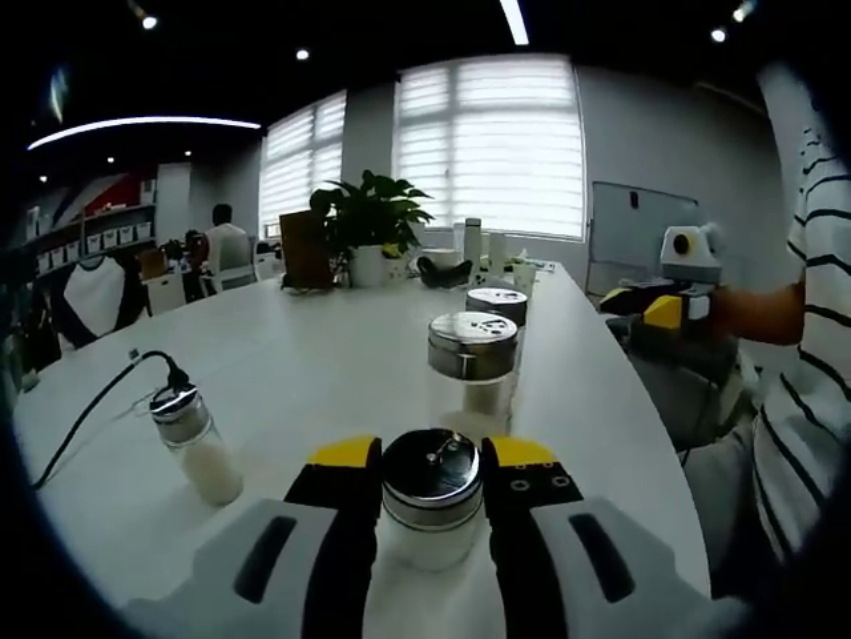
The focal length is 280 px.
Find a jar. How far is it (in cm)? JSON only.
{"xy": [471, 342], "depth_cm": 14.2}
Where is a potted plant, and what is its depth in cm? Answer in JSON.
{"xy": [370, 216], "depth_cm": 78.0}
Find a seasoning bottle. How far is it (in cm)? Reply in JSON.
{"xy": [430, 466], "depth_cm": 10.0}
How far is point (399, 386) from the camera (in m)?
0.315
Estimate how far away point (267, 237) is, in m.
3.369
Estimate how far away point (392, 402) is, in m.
0.285
